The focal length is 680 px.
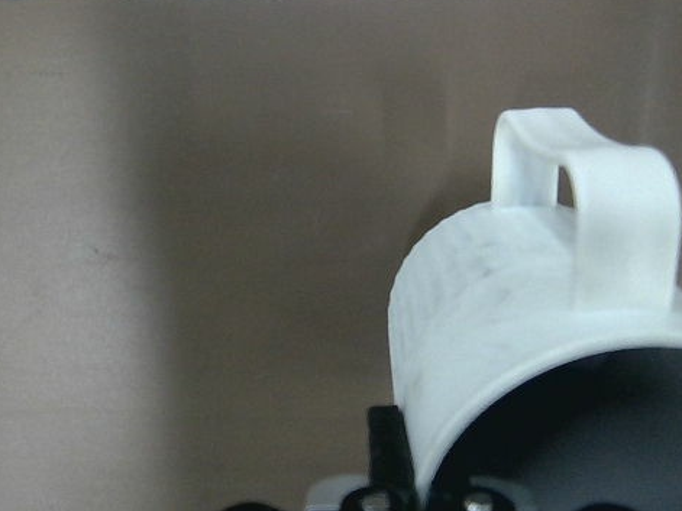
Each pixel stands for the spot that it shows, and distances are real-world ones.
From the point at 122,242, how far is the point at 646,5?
19.0cm

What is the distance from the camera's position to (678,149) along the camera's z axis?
0.223 m

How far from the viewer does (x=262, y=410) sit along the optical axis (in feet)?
0.836

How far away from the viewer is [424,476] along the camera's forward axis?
125 mm

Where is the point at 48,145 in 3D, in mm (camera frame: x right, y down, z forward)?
(-98, -37, 227)

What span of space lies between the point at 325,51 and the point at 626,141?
104 millimetres

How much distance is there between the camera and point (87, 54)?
21.8 cm

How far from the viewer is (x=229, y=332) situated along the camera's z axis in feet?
0.807

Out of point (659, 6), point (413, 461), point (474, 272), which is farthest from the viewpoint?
point (659, 6)

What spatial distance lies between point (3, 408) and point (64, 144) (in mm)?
105

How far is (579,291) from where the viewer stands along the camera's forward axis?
0.140 m

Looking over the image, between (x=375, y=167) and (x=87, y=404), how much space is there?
5.47 inches

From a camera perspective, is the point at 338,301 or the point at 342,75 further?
the point at 338,301

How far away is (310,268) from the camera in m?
0.238

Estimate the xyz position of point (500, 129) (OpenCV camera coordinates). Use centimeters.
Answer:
(4.7, -3.7, 19.9)

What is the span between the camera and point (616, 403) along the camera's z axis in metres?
0.198

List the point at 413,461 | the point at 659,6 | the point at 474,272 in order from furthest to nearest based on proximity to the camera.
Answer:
the point at 659,6, the point at 474,272, the point at 413,461

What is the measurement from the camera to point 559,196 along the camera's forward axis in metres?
0.212

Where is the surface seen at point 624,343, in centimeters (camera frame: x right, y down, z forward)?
(5.7, 1.8, 13.6)

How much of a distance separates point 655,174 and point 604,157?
10mm

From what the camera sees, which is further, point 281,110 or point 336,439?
point 336,439

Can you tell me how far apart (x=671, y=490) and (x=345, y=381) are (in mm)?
112
